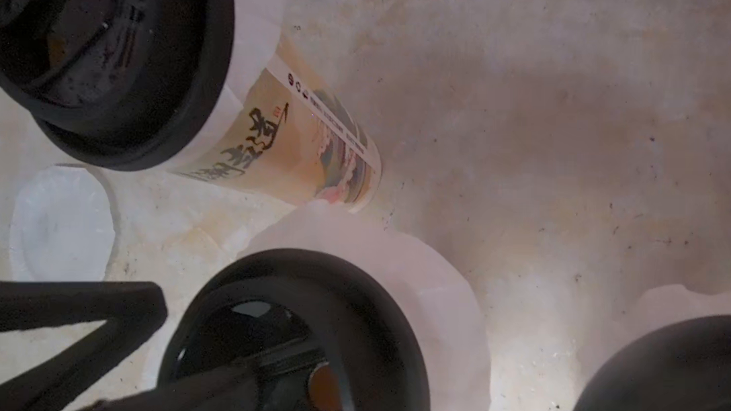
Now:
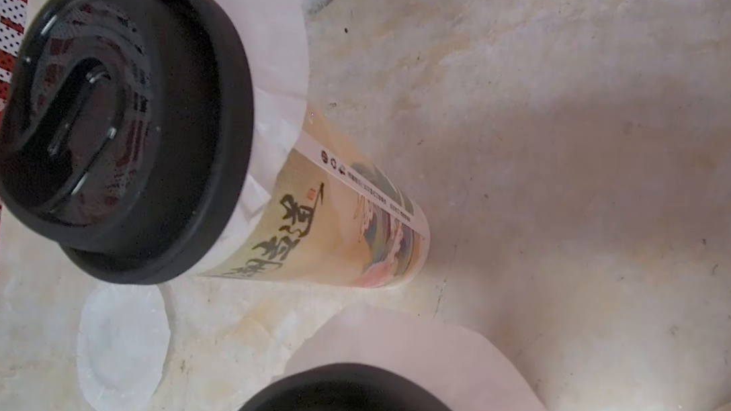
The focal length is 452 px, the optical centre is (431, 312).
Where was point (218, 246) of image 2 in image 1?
[193, 145]
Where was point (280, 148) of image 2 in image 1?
[254, 66]
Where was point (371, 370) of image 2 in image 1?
[329, 257]
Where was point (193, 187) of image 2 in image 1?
[176, 88]
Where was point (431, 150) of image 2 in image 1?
[388, 89]
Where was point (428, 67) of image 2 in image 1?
[394, 7]
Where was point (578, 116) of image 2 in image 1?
[523, 79]
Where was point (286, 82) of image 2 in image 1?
[264, 7]
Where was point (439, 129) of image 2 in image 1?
[398, 70]
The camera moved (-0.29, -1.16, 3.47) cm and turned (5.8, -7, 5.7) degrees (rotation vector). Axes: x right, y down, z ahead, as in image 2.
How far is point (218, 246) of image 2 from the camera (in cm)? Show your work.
In image 1: (193, 145)
Lens distortion: small, but non-square pixels can throw off triangulation
Estimated depth: about 14.2 cm
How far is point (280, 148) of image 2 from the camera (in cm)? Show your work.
In image 1: (254, 66)
Lens distortion: small, but non-square pixels can throw off triangulation
Estimated depth: about 13.5 cm
